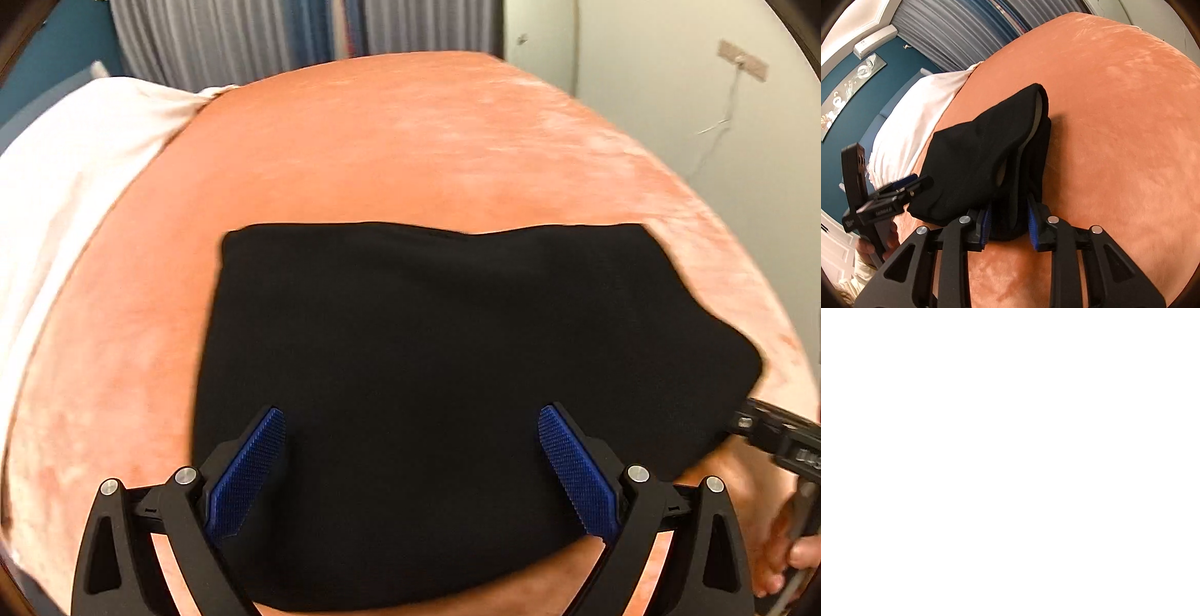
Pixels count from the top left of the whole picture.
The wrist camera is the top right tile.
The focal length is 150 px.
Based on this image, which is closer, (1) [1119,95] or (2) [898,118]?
(1) [1119,95]

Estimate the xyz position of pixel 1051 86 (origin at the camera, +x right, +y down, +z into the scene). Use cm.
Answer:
(8.3, -13.4, 26.5)

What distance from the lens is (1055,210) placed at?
13.2 cm

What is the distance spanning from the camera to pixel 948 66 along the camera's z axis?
1959 mm

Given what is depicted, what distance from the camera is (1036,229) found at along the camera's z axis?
7.0cm

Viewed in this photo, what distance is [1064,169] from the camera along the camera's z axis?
15.2cm

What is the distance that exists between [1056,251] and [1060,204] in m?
0.087

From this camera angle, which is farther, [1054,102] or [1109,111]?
[1054,102]

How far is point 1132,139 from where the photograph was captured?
11.2cm

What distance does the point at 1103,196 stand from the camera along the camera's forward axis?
0.357 feet

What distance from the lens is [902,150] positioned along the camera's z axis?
750mm

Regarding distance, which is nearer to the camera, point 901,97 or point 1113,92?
point 1113,92

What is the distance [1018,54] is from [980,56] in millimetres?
1546

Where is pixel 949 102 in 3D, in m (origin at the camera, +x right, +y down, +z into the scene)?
(-0.460, -0.383, 0.993)

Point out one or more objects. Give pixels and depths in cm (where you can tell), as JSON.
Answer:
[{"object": "pants", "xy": [981, 154]}, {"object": "white sheet", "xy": [915, 113], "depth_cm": 85.3}, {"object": "teal wall", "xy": [892, 66]}]

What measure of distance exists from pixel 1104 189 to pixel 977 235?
0.114 meters

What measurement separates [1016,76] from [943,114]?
0.673 metres

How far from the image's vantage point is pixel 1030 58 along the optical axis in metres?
0.464
